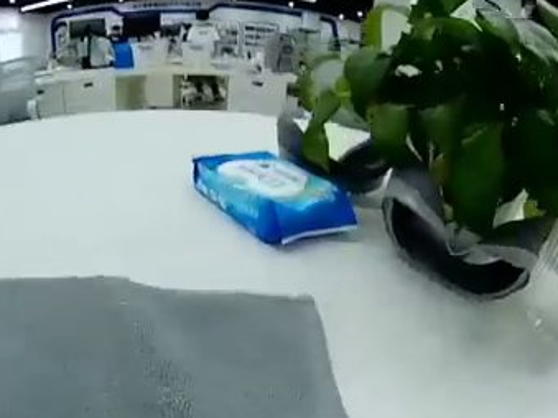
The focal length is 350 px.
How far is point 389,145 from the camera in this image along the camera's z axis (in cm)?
30.4

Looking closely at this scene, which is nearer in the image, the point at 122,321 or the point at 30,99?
the point at 122,321

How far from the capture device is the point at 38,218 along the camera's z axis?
307mm

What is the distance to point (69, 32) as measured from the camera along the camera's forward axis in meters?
4.395

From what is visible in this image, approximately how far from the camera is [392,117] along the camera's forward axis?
0.982 feet

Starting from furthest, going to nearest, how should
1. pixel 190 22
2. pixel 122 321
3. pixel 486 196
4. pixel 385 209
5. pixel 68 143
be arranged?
1. pixel 190 22
2. pixel 68 143
3. pixel 385 209
4. pixel 486 196
5. pixel 122 321

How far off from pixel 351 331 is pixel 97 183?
342mm

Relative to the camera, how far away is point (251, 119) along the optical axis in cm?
82.6

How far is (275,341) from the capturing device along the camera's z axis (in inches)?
7.30

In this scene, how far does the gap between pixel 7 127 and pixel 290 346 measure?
0.954 m

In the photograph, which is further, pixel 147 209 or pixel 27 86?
pixel 27 86

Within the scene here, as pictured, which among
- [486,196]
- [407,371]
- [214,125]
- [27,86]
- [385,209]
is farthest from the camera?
[27,86]

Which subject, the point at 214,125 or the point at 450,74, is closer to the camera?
the point at 450,74

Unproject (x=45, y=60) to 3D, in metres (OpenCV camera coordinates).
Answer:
(-3.602, -2.882, 4.608)

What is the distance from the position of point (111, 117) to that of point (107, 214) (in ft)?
1.806

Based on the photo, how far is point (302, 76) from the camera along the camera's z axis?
1.364ft

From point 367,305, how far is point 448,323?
79 millimetres

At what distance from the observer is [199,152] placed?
536 millimetres

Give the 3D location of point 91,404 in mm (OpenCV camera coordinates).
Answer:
(-85, 87, 123)

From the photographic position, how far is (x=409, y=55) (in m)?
0.292

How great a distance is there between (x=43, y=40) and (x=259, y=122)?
6.284 m

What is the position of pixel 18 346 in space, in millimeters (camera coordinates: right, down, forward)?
(-147, 71, 146)

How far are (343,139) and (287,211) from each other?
512 millimetres
